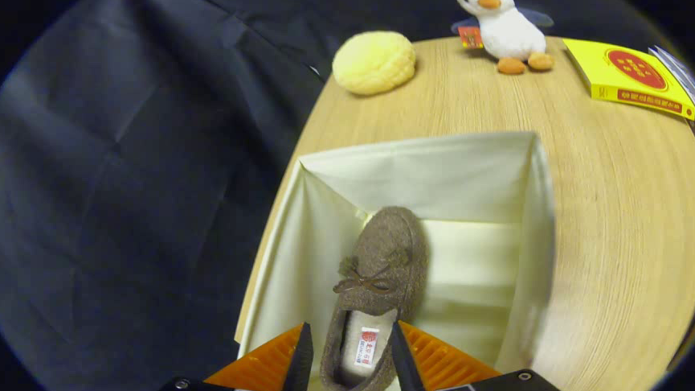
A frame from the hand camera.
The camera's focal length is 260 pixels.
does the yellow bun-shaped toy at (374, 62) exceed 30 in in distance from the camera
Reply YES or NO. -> NO
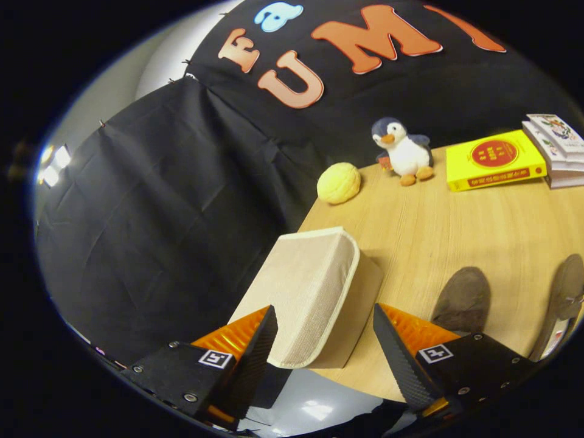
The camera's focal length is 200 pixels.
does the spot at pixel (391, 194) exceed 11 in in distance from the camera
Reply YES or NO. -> YES
